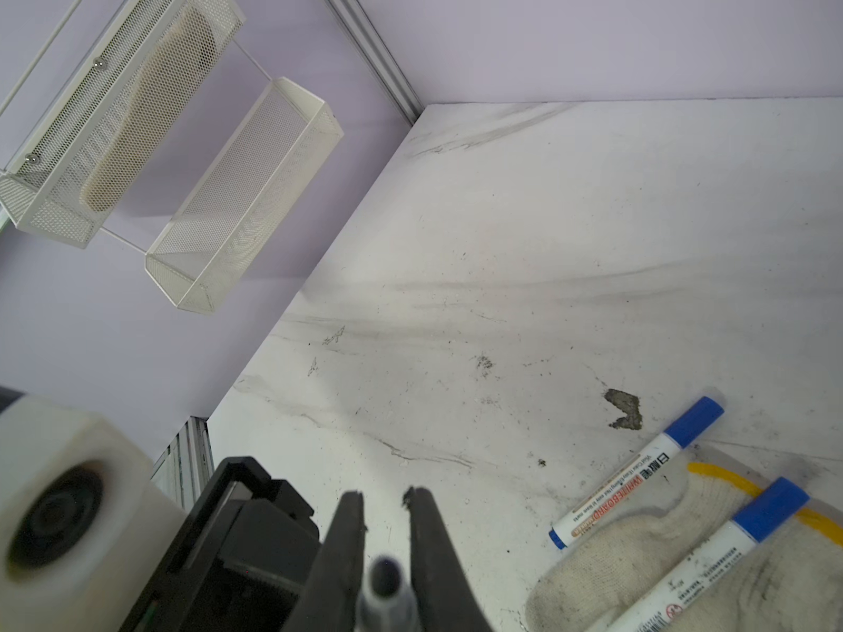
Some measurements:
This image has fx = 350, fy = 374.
1. how much left or right till im lined up with the blue cap at pixel (777, 503)
Answer in a sentence.
Measured left/right from the fingertips, the blue cap at pixel (777, 503) sits 21.3 cm to the right.
2. Give the depth of the blue cap at pixel (777, 503) relative to the camera. Answer in a sentence.
From the viewpoint of this photo, the blue cap at pixel (777, 503) is 19.0 cm away.
